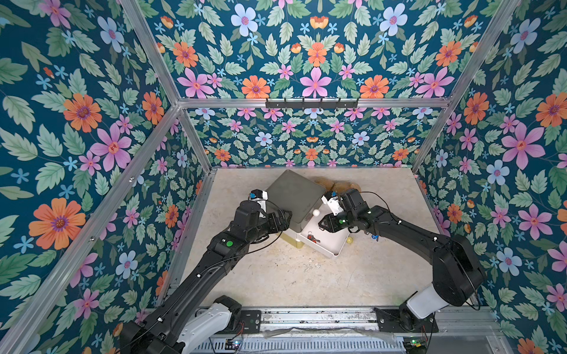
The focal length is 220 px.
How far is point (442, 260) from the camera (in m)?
0.44
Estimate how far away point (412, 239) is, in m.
0.52
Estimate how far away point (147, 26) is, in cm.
74.4
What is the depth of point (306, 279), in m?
0.85
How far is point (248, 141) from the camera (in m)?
1.14
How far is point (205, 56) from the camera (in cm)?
82.0
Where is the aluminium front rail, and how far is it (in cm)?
(291, 329), 74.0 cm
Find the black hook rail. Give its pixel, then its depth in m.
(285, 104), 0.940 m
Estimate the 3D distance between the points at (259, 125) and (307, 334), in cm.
89.9
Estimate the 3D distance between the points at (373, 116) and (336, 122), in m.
0.18
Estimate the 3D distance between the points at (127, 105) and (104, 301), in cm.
60.6
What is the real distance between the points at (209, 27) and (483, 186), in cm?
114.3
